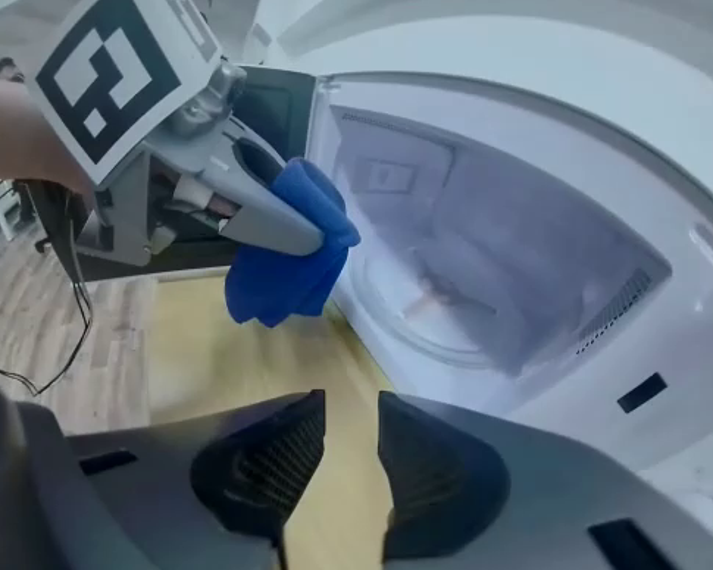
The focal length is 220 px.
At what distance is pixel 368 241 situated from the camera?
1.078 feet

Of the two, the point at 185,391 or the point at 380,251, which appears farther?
the point at 380,251

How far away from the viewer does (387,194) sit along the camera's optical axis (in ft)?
1.168

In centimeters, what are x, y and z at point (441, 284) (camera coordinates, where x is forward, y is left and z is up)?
(29.2, -11.6, 0.1)

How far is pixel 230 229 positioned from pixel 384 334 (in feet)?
0.527

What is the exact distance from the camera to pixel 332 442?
0.170 metres

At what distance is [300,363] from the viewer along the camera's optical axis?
0.221 m

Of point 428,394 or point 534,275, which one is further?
point 534,275

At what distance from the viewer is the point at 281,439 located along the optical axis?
7.2 cm

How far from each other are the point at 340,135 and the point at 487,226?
0.934 ft

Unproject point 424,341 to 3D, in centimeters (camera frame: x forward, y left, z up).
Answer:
(21.3, -6.8, -5.7)

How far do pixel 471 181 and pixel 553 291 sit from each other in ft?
0.736

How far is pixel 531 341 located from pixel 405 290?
0.176m

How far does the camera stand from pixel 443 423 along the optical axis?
0.070 m

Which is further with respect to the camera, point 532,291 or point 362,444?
point 532,291

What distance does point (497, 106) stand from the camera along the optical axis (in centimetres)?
7.8

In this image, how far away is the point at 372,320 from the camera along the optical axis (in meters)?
0.220

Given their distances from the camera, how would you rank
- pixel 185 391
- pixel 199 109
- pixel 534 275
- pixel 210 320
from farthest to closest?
pixel 534 275 > pixel 210 320 > pixel 185 391 > pixel 199 109

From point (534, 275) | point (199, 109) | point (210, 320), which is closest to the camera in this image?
point (199, 109)

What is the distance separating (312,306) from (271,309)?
0.038m

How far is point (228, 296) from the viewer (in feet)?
0.611

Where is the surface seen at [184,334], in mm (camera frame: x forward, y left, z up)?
(208, 192, -56)

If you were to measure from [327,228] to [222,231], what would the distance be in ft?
0.230
